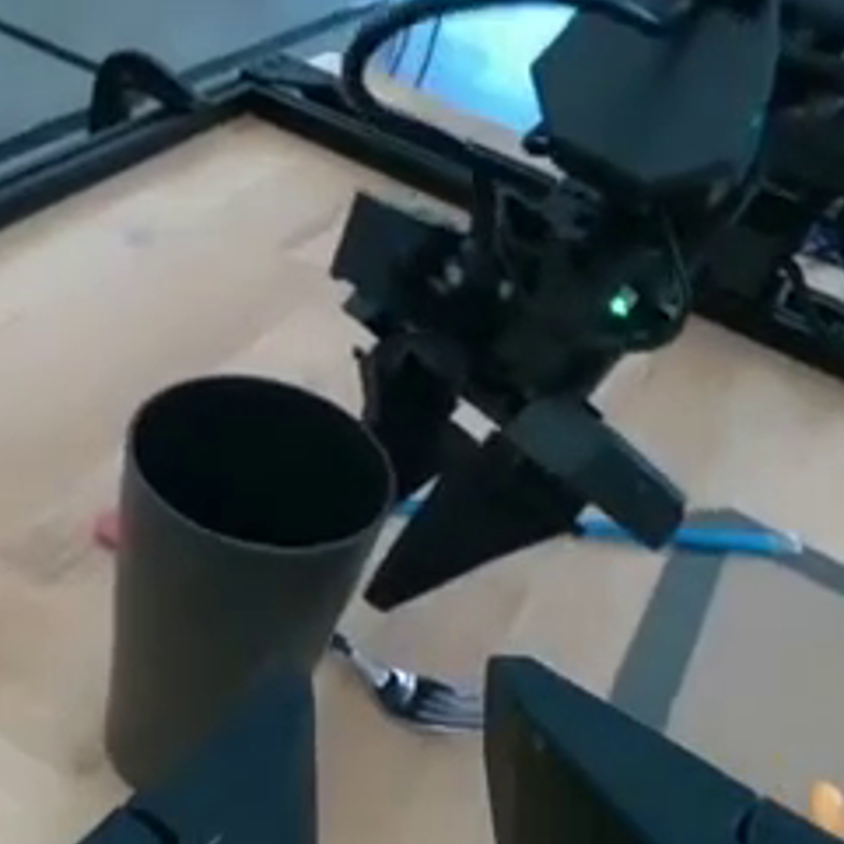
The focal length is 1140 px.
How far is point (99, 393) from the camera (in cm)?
53.8
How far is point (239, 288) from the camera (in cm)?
63.8
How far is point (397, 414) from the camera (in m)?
0.44
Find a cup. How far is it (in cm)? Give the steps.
Pixel: (246, 572)
Edges: (118, 573), (347, 597)
Span in the image = √((347 − 118)² + (597 − 573)²) = 230 px
Real span ≈ 6.4 cm
Depth = focal length × real span ÷ span in the image = 1140 × 6.4 ÷ 230 = 31.7 cm
